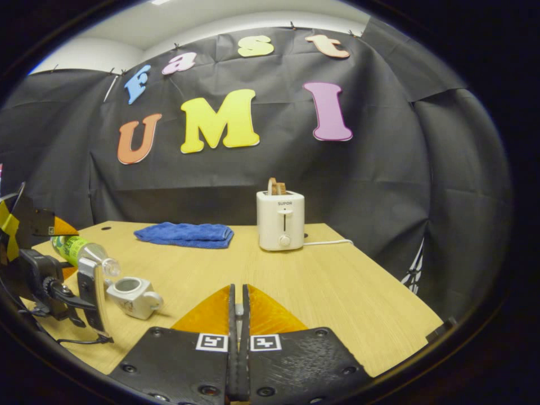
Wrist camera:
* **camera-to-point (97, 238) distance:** 17.7 in.
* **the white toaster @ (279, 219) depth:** 18.3 in.
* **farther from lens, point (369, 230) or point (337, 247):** Point (369, 230).
